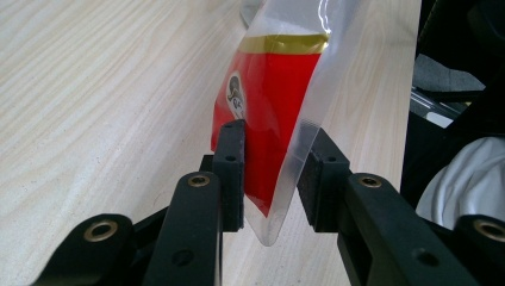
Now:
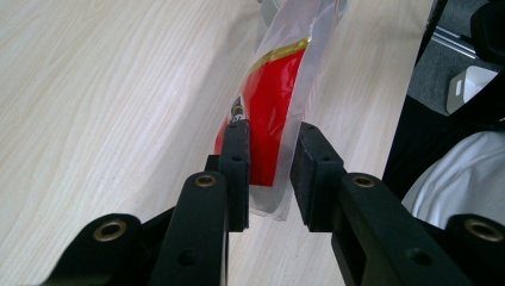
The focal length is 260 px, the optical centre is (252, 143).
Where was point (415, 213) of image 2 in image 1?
[436, 222]
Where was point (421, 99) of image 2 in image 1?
hidden
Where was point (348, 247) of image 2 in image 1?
on the gripper
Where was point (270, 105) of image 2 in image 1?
moved
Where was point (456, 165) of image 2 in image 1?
[471, 166]
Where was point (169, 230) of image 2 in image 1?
on the gripper
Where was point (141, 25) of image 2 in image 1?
out of view
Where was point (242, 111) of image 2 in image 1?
moved
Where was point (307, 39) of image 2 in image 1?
moved
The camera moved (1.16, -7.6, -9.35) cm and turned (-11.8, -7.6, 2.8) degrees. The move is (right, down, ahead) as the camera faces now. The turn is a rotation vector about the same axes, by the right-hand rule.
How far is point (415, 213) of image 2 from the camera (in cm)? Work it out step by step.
Same point in image 1: (436, 222)
Lens distortion: small
Without the rotation = (436, 222) rotated by (11.8, 7.6, -2.8) degrees = (487, 161)
Shift in x = 487 - 415 = 72 px
Pixels from centre = 487 - 252 = 235 px
Depth = (focal length * move right - pixels from centre * move ahead) / shift = (260 * 1.16 - 235 * (-9.35)) / 72 = (301.6 - (-2197.25)) / 72 = 2498.85 / 72 = 34.7 cm
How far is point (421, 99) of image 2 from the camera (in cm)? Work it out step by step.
Same point in image 1: hidden, so can't triangulate
Depth ~ 106.6 cm
